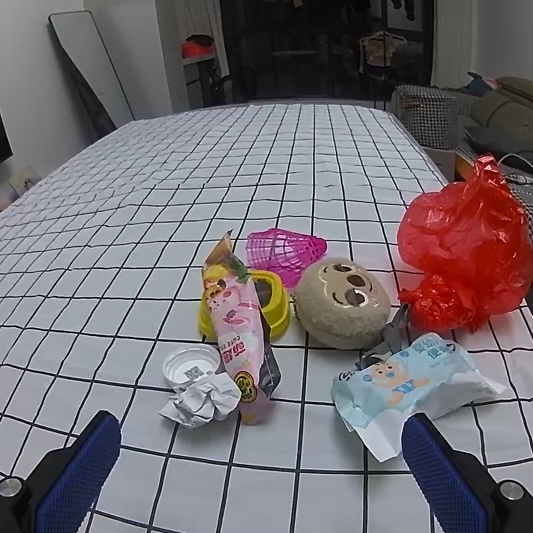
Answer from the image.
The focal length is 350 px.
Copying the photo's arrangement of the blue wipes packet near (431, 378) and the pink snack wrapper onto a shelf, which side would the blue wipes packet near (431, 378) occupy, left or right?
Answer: right
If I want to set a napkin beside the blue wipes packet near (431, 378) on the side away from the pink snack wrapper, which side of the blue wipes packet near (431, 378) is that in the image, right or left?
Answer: right
